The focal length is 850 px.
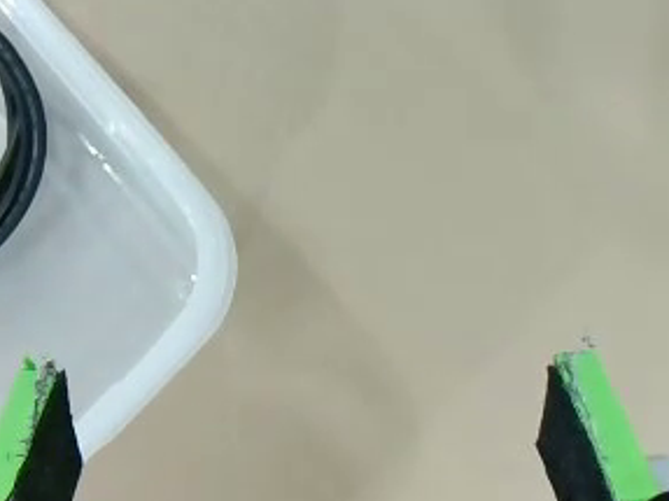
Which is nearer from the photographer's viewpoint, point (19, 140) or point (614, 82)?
point (19, 140)

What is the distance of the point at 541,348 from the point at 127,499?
203mm

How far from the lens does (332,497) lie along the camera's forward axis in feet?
1.225

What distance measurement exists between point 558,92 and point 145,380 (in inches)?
9.38

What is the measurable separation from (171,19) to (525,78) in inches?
6.97

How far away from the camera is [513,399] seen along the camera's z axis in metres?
0.375

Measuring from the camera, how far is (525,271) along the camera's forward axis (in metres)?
0.382

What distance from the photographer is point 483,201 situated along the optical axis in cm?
38.6

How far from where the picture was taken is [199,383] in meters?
0.381

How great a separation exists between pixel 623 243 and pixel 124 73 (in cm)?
25.5

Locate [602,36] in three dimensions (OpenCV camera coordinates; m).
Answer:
(0.133, -0.104, 0.393)

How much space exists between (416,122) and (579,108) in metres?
0.080

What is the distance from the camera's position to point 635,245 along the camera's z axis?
1.251 ft

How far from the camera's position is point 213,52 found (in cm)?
40.0

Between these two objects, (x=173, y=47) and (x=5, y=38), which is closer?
(x=5, y=38)

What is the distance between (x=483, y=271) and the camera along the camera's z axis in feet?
1.255

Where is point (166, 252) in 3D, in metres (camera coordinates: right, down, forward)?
(-0.078, 0.002, 0.386)

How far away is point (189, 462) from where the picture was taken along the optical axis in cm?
37.7

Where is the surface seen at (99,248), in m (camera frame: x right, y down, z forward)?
(-0.111, 0.000, 0.388)

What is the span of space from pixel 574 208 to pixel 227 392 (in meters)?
0.181
